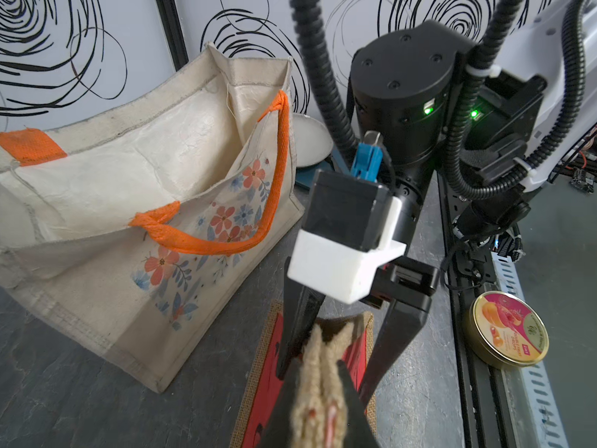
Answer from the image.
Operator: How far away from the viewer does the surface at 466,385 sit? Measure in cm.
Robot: 32.8
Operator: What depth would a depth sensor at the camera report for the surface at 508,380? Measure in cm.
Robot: 32.9
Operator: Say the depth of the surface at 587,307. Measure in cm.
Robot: 39.8
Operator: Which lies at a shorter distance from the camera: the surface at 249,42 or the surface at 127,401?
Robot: surface at 127,401
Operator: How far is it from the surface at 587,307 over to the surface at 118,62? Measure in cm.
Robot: 102.3
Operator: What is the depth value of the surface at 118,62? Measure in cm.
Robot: 57.5
